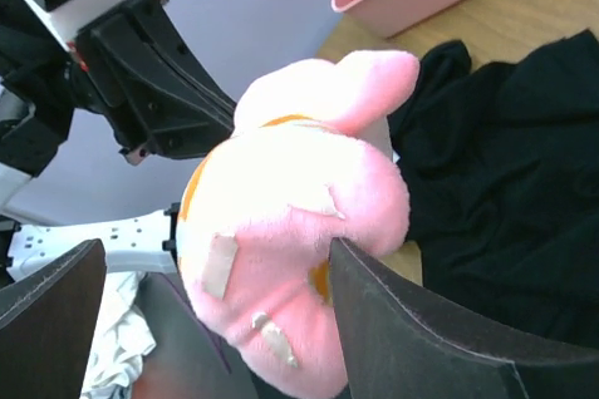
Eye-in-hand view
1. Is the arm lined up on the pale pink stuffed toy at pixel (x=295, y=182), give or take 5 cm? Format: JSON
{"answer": true}
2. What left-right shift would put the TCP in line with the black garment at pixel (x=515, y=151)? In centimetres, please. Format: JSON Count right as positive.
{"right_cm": 24.5}
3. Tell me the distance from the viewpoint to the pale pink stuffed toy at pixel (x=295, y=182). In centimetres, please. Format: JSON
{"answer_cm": 15.3}
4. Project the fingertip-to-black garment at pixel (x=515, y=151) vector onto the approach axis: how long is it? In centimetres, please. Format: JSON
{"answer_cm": 20.7}
